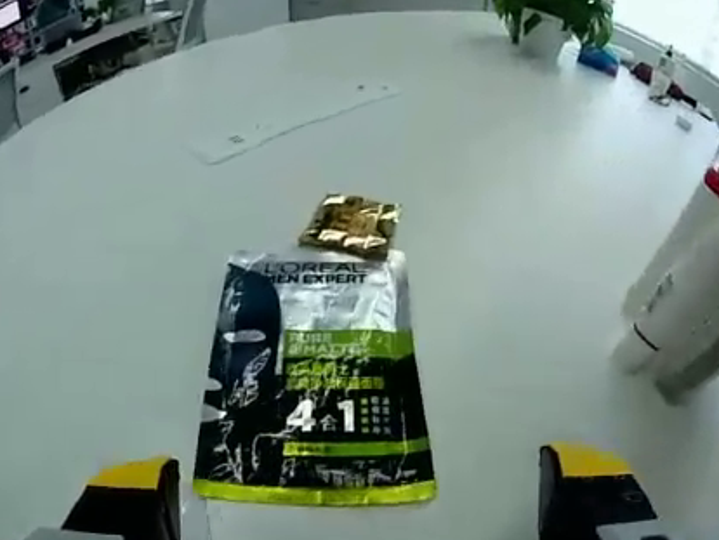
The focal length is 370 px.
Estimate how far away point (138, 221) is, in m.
0.277
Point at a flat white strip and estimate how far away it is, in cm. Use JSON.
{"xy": [287, 120], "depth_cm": 38.6}
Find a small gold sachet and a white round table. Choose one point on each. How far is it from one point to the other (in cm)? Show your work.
Small gold sachet: at (351, 223), depth: about 26.9 cm
White round table: at (72, 268), depth: about 24.3 cm
Difference across the image: about 23.9 cm
Depth difference = 26.9 - 24.3 = 2.6 cm
Straight-line distance = sqrt(difference across the image^2 + depth difference^2) = sqrt(23.9^2 + 2.6^2) = 24.0 cm
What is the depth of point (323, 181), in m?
0.308
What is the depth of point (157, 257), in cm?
25.0
